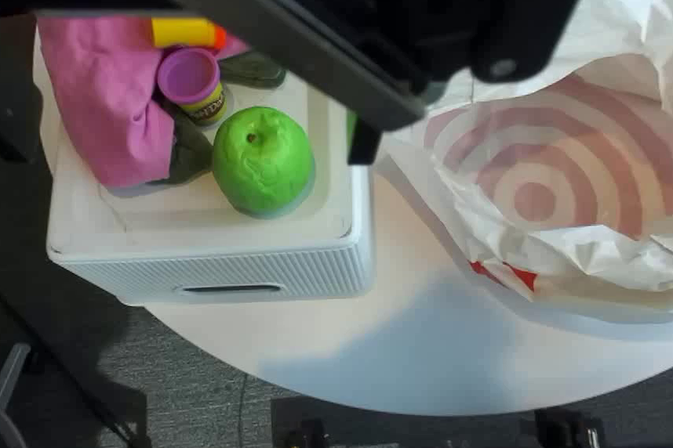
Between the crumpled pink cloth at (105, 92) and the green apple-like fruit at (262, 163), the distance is 14 cm.
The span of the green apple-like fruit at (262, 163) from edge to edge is 8 cm.
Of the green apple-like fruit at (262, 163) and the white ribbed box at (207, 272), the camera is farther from the white ribbed box.
